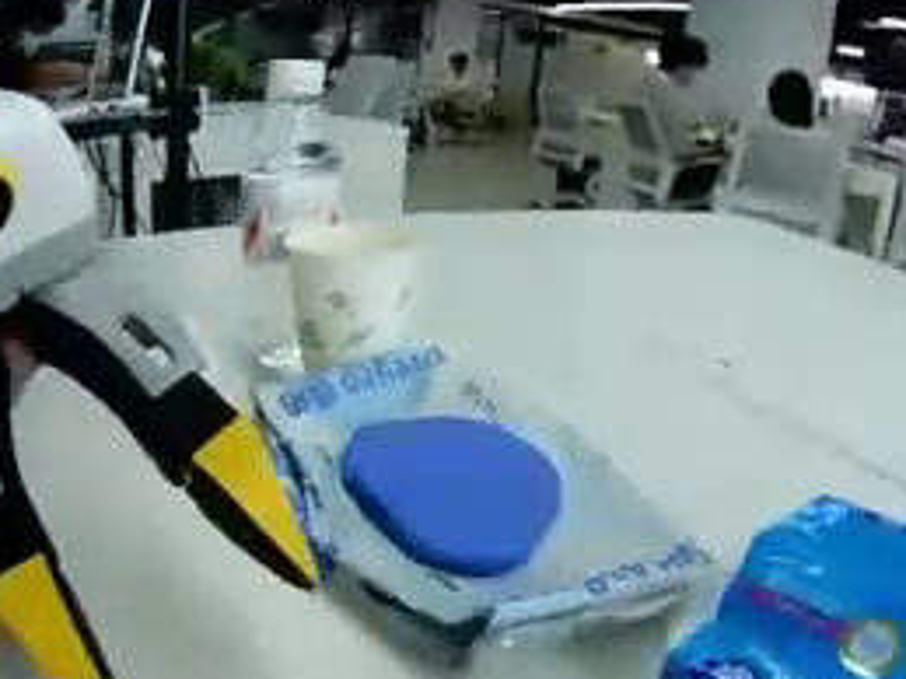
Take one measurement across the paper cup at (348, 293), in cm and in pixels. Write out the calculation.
Real span ≈ 5.7 cm
Edge pixels: (296, 301), (407, 284)
Span in pixels = √((407 − 296)² + (301 − 284)²) = 112 px
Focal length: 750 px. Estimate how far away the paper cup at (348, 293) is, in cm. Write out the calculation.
Distance from the camera = focal length × real span / span in pixels = 750 × 5.7 / 112 = 38.2 cm
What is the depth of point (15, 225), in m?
0.169
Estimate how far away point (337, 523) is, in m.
0.270
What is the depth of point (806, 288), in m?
0.740
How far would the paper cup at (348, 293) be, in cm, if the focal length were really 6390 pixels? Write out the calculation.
Distance from the camera = focal length × real span / span in pixels = 6390 × 5.7 / 112 = 325.2 cm
